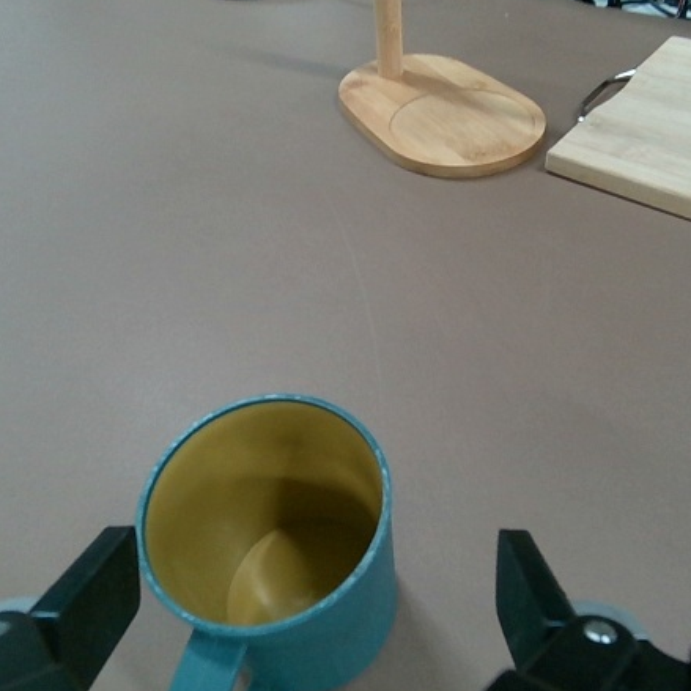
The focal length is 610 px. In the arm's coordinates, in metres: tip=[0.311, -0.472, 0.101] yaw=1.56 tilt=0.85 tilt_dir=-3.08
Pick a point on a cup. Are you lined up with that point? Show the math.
Cup: at (265, 532)
Where the gripper would land, going straight down: (333, 609)
Offset right in the picture ≈ -0.042 m
Offset up in the picture ≈ 0.060 m
Picture right, in the arm's axes = (cos(yaw), sin(yaw)) = (cos(1.56), sin(1.56)) = (0.011, 1.000)
Picture up, in the arm's axes = (-sin(yaw), cos(yaw)) = (-1.000, 0.011)
Move = offset right × picture right + offset up × picture up = -0.042 × (0.011, 1.000) + 0.060 × (-1.000, 0.011) = (-0.060, -0.041) m
Goal = tip + move = (0.311, -0.472) + (-0.060, -0.041) = (0.251, -0.513) m
Distance to move = √((-0.060)² + (-0.041)²) = 0.073 m
Lined up (within 0.02 m)? 0.073 ≥ 0.02, so no
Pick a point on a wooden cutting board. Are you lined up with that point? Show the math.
Wooden cutting board: at (657, 147)
Where the gripper would land, going straight down: (333, 609)
Offset right in the picture ≈ 0.228 m
Offset up in the picture ≈ 0.334 m
Picture right, in the arm's axes = (cos(yaw), sin(yaw)) = (cos(1.56), sin(1.56)) = (0.011, 1.000)
Picture up, in the arm's axes = (-sin(yaw), cos(yaw)) = (-1.000, 0.011)
Move = offset right × picture right + offset up × picture up = 0.228 × (0.011, 1.000) + 0.334 × (-1.000, 0.011) = (-0.331, 0.232) m
Goal = tip + move = (0.311, -0.472) + (-0.331, 0.232) = (-0.020, -0.240) m
Distance to move = √((-0.331)² + 0.232²) = 0.404 m
Lined up (within 0.02 m)? 0.404 ≥ 0.02, so no
